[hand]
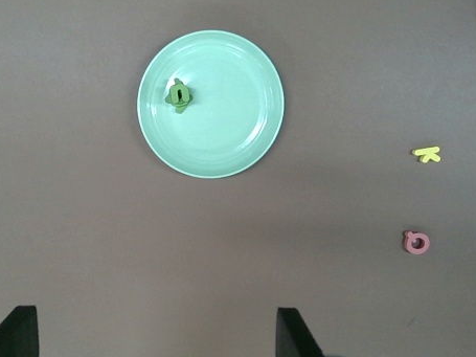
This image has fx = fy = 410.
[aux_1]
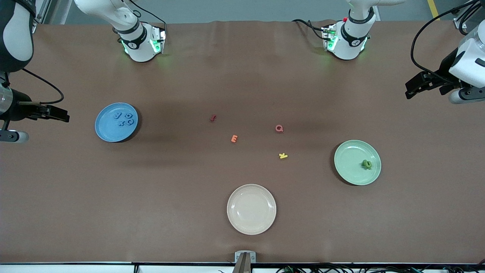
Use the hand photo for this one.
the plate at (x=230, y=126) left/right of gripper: right
